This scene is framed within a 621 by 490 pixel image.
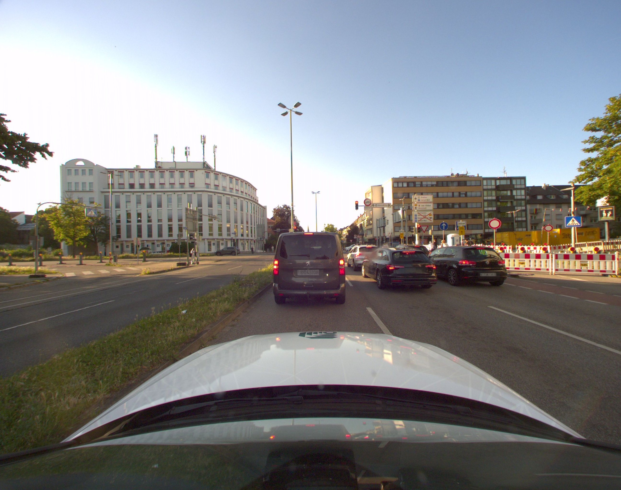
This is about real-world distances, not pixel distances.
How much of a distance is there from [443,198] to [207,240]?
61109 millimetres

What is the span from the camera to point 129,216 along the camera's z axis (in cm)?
6465

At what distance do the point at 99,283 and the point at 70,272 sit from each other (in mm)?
14039

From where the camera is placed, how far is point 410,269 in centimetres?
729

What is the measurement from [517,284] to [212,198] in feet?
203

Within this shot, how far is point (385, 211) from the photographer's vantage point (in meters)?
64.8

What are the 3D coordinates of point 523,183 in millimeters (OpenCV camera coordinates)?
(54189, -15369, 60460)

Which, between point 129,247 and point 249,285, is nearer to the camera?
point 249,285

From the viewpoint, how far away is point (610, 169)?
464 inches

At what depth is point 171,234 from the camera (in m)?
62.9

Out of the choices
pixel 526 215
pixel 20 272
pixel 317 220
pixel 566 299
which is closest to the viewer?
pixel 566 299

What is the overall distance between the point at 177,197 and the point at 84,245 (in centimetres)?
2116

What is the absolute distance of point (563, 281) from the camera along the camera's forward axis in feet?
30.2

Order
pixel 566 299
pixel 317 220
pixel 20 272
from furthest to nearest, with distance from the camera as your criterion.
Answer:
1. pixel 317 220
2. pixel 20 272
3. pixel 566 299

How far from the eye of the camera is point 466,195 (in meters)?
60.1

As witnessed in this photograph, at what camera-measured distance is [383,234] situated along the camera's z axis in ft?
218

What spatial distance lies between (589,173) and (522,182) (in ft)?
188

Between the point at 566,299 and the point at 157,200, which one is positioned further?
the point at 157,200

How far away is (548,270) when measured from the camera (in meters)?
12.8

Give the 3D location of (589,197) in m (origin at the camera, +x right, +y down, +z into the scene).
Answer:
(19.41, -3.25, 16.42)

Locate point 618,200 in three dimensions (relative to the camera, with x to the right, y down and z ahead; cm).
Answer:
(2093, -296, 1601)

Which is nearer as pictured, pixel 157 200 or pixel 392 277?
pixel 392 277

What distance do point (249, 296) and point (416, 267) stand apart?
16.8ft
